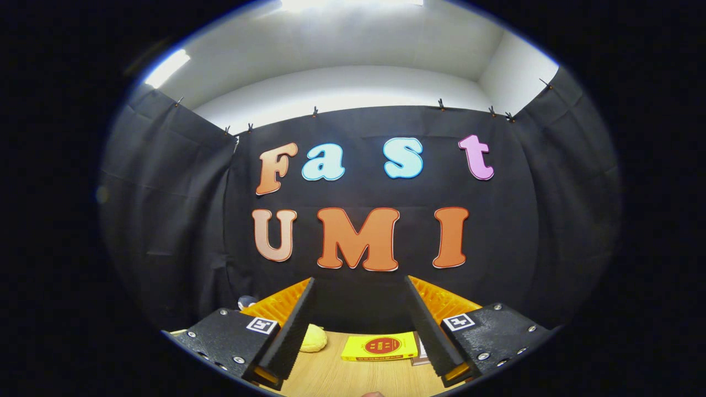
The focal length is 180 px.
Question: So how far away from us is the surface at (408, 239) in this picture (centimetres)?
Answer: From the lens, the surface at (408, 239) is about 74cm away.

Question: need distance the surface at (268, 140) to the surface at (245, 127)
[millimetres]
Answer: Straight-line distance, the surface at (268, 140) to the surface at (245, 127): 515mm.

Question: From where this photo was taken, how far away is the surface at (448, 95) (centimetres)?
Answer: Looking through the camera, the surface at (448, 95) is about 97cm away.

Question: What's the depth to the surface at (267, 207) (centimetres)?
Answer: The camera sees the surface at (267, 207) at a depth of 93cm.

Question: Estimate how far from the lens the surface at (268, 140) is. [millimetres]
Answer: The z-distance from the camera to the surface at (268, 140) is 1053mm.

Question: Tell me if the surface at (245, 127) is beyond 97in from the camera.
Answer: No

